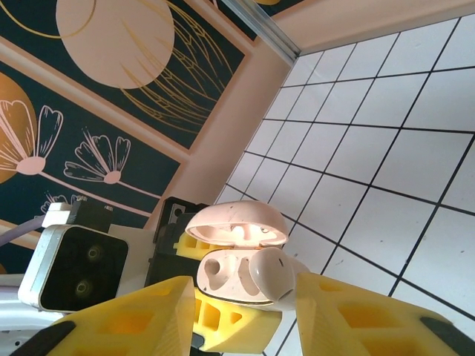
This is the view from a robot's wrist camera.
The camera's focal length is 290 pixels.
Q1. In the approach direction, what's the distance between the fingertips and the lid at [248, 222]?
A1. 2.6 centimetres

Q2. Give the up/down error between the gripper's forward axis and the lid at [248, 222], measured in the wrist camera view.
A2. 0.8 centimetres up

